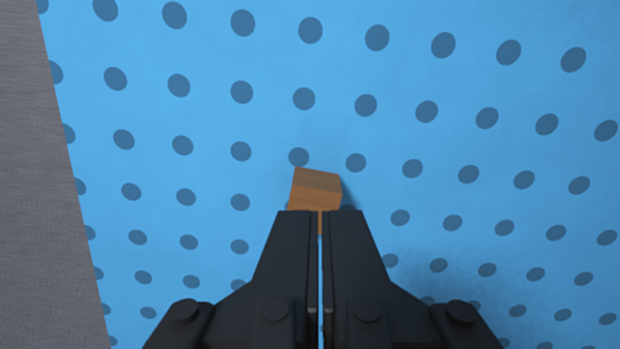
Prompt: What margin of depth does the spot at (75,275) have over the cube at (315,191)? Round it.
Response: around 97 centimetres

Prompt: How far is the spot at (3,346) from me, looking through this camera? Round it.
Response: around 134 centimetres

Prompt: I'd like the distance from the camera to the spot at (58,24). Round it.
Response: around 21 centimetres

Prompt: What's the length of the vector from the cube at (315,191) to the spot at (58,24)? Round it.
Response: around 21 centimetres

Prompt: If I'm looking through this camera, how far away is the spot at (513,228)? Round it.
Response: around 27 centimetres

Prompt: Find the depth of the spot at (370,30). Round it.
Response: around 21 centimetres

